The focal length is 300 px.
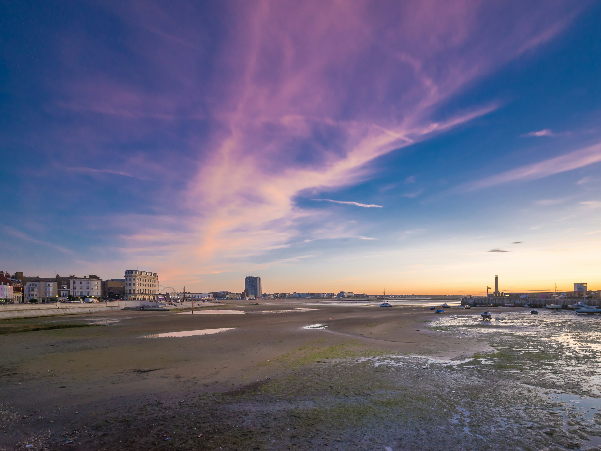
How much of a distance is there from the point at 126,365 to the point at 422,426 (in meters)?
15.4

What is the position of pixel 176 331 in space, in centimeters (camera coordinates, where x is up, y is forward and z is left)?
(-1186, 3315, 1379)

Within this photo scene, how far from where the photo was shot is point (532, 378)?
14256 mm

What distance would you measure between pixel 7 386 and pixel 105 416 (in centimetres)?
708

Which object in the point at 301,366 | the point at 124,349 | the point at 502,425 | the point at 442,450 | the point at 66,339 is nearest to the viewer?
the point at 442,450

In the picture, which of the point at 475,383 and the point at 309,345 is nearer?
the point at 475,383

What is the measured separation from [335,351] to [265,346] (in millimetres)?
5485

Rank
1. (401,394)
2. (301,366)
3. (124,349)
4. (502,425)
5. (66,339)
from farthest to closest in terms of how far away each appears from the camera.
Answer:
(66,339) > (124,349) > (301,366) > (401,394) > (502,425)

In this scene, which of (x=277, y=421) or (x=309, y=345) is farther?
(x=309, y=345)

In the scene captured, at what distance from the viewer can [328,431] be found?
862 cm

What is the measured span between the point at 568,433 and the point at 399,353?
11742mm

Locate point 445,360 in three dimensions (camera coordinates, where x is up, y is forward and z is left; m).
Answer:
(-8.07, 17.91, -8.53)

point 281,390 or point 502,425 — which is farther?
point 281,390

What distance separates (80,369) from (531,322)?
55.3 m

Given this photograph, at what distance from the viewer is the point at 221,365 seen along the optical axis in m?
16.7

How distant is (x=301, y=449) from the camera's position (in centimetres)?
755

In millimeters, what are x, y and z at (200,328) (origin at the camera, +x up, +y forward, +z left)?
(-12413, 35562, 11932)

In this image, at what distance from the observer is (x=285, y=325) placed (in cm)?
3800

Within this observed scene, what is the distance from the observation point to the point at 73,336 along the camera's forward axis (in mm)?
28932

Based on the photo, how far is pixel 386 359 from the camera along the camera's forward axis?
18.4 meters

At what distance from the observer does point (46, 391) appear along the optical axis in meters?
12.0

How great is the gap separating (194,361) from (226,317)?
3759cm

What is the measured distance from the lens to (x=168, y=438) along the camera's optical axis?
26.2 feet
